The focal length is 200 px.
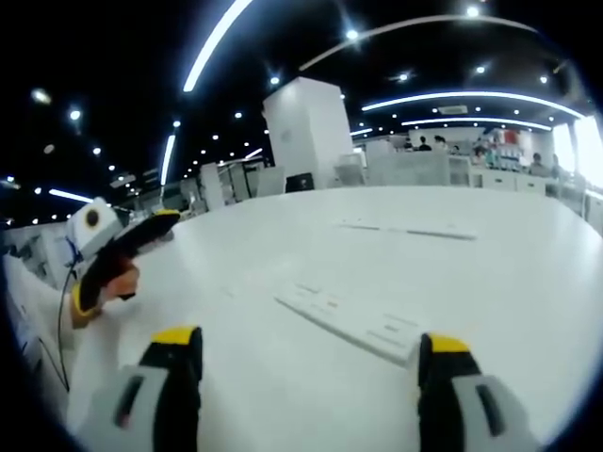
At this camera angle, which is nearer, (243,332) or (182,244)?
(243,332)

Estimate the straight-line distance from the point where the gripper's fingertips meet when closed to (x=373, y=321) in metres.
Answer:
0.046

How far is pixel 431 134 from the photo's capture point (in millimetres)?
4535

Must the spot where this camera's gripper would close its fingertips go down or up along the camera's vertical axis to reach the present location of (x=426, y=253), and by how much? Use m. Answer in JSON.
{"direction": "up", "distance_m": 0.040}

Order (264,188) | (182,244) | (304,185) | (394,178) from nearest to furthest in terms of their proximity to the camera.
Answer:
(182,244), (394,178), (264,188), (304,185)

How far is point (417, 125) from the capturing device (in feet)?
15.227

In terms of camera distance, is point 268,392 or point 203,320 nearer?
point 268,392

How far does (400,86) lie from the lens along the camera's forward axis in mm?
2906

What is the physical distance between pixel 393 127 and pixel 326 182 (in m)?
4.009

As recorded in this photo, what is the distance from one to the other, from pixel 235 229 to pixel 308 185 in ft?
7.304

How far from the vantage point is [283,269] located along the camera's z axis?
10.61 inches

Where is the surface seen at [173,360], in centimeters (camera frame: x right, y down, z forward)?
(-6.1, 5.3, 6.2)

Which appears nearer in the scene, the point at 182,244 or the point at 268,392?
the point at 268,392

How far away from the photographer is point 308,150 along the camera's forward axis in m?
2.572

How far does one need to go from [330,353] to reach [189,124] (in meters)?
4.363

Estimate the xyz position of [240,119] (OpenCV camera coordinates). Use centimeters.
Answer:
(-149.3, -266.9, 349.7)

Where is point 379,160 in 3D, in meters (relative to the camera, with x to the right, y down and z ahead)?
(0.394, -0.464, 1.009)

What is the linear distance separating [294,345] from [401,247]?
0.206m

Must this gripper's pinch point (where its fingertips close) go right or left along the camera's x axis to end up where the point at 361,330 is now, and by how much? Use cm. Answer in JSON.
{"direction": "right", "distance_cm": 2.9}

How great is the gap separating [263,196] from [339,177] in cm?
120.8

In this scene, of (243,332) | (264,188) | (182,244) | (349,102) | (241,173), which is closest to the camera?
(243,332)

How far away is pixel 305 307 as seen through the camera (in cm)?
18.3

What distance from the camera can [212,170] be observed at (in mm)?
4937

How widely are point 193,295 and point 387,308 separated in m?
0.245

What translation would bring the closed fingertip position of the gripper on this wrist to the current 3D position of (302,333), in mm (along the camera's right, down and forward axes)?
(-17, 19, 22)

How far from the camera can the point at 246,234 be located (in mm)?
499

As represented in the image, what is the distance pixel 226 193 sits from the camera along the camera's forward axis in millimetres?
5099
